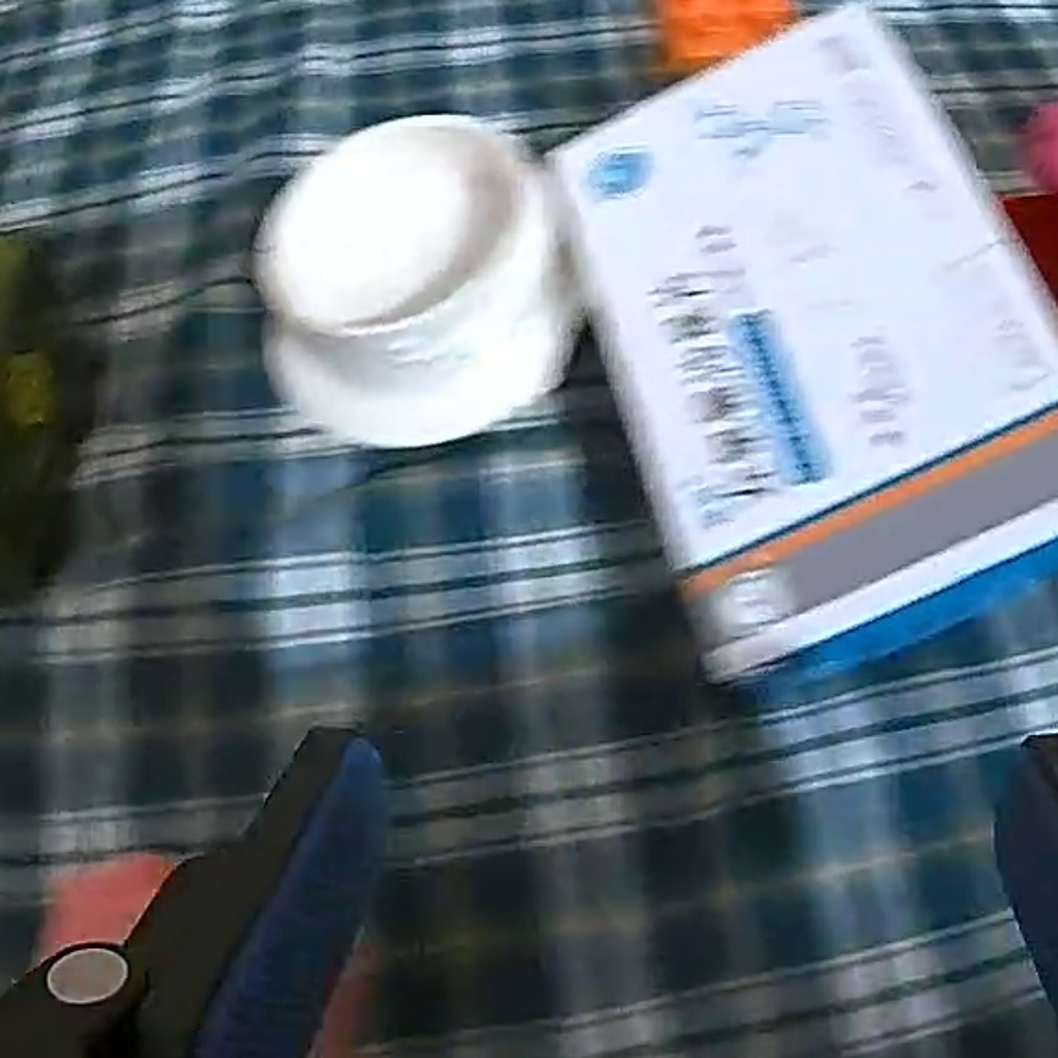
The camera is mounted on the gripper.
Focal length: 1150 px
1. Does the white box located at (869, 433) fit in 30 millimeters of space side to side? Answer in JSON.
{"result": false}
